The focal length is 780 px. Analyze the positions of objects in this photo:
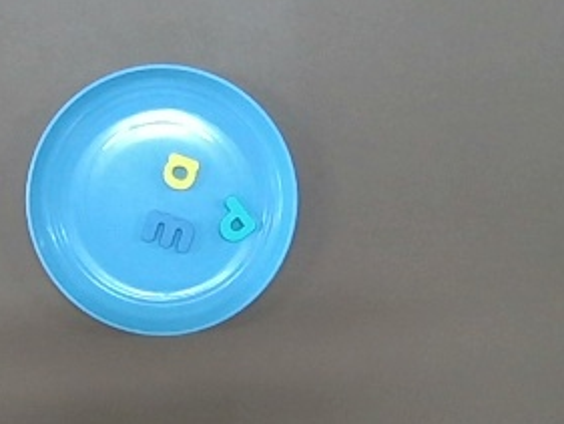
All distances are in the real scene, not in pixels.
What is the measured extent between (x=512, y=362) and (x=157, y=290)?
28.6 cm

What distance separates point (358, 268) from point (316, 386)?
3.89 inches

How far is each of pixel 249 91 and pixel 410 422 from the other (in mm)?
290

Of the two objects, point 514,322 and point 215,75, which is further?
point 514,322

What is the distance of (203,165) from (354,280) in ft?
0.480

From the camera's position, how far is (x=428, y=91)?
1.997 ft

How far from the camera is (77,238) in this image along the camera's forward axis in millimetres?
567

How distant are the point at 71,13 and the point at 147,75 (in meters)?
0.075

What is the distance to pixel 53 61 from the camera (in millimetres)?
560

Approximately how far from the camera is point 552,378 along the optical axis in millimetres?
648

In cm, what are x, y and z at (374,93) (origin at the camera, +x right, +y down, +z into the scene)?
(6.6, -8.8, 60.2)

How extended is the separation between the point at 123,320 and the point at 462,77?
31.1cm

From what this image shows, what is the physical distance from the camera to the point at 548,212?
633 millimetres

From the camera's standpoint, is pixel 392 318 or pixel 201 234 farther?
pixel 392 318

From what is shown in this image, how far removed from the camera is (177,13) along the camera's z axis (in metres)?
0.572

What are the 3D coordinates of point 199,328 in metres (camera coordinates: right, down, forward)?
(-0.061, 0.086, 0.570)

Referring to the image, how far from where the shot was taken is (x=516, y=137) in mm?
623

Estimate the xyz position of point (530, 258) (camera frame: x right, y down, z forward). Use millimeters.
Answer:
(189, 37, 635)

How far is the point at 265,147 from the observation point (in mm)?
578

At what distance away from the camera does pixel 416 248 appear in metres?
0.619

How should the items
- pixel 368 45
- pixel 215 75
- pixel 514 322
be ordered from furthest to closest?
pixel 514 322 → pixel 368 45 → pixel 215 75

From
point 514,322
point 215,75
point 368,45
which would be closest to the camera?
point 215,75

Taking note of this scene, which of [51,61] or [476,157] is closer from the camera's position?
[51,61]
